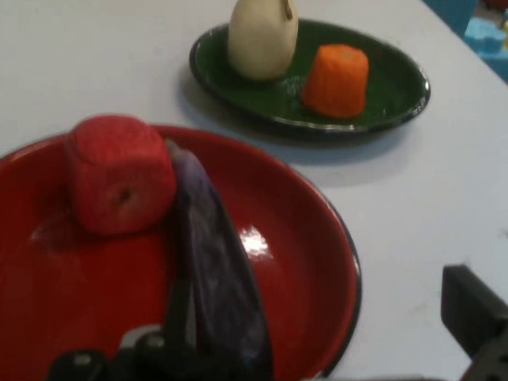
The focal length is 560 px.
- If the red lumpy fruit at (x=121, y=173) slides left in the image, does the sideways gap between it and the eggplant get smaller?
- No.
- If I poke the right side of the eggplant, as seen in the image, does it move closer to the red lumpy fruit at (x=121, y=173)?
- Yes.
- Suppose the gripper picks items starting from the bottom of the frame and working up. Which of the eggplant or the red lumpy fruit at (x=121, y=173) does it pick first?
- The eggplant.
